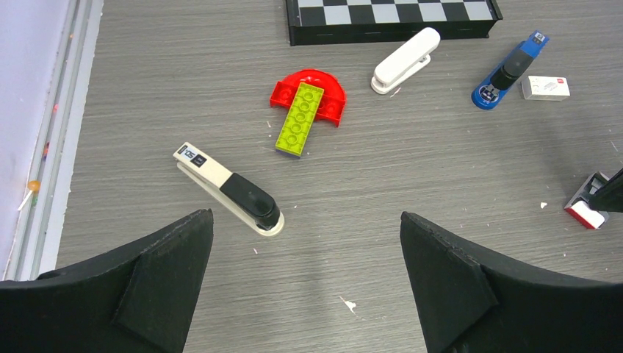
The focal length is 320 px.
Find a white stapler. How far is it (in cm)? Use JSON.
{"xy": [409, 58], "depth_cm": 41.3}
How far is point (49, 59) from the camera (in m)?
0.48
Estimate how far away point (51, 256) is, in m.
0.36
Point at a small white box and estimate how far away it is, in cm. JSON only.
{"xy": [544, 88], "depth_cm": 44.3}
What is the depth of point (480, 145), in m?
0.42
